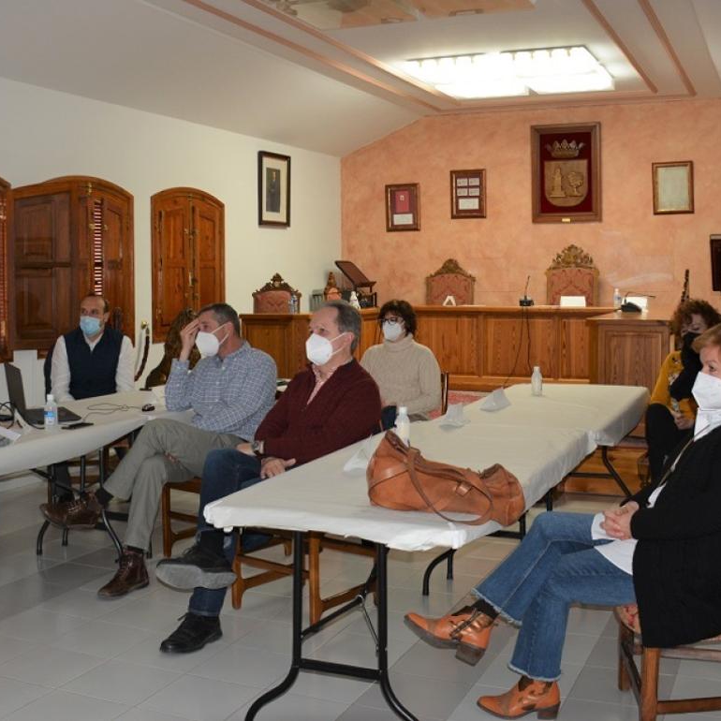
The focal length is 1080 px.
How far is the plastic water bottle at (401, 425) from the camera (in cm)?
411.3
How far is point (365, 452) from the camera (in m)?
3.805
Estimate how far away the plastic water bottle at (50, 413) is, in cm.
492.2
